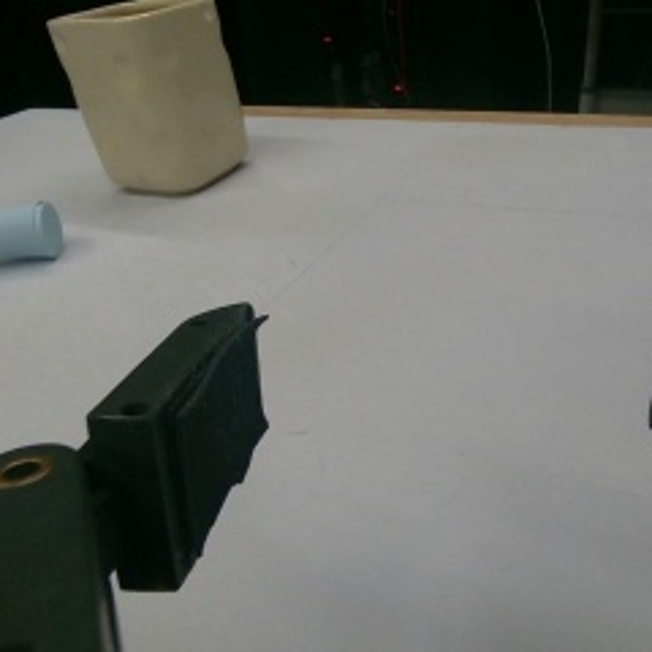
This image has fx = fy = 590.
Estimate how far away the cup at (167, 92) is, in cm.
36.5
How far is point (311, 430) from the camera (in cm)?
19.8
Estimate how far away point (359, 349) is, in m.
0.23
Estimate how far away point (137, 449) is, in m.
0.07
